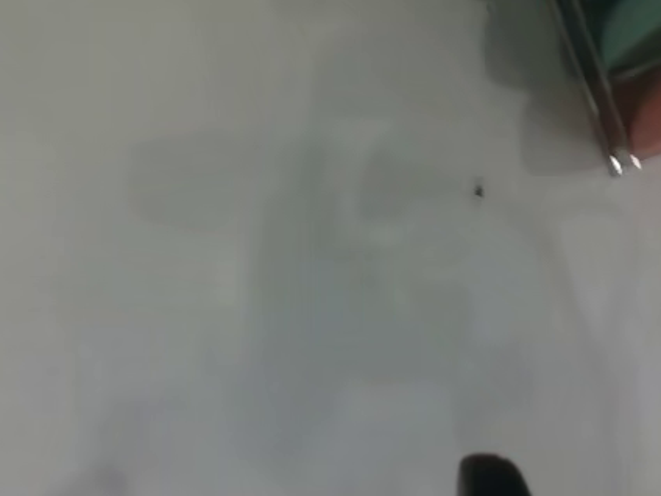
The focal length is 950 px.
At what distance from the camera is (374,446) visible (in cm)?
35.3

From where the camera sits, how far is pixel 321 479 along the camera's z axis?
0.339m

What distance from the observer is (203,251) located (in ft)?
1.077

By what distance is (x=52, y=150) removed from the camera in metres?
0.305

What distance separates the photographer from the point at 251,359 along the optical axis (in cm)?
33.1

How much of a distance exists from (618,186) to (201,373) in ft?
0.766

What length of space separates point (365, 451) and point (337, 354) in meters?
0.038

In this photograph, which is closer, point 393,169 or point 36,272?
point 36,272

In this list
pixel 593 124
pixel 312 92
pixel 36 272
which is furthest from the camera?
pixel 593 124

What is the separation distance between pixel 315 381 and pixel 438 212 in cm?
9.2

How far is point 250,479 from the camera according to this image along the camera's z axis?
324mm

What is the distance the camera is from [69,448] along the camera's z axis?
293 millimetres

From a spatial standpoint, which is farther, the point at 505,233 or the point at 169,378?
the point at 505,233

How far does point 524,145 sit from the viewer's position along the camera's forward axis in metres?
0.422

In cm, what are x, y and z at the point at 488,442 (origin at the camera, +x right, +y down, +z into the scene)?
(6.4, 7.9, 38.4)

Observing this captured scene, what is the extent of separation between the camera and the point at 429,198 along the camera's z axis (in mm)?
387

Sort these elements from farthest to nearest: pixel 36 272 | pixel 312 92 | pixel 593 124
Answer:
pixel 593 124, pixel 312 92, pixel 36 272

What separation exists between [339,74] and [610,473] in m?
0.212

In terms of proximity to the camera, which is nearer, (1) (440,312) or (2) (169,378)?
(2) (169,378)

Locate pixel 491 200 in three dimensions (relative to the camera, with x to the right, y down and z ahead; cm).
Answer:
(6.8, -2.0, 40.6)

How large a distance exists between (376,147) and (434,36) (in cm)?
6.0

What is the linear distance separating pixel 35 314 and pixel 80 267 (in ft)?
0.068

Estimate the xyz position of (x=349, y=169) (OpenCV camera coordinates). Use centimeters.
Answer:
(0.7, -3.0, 36.8)
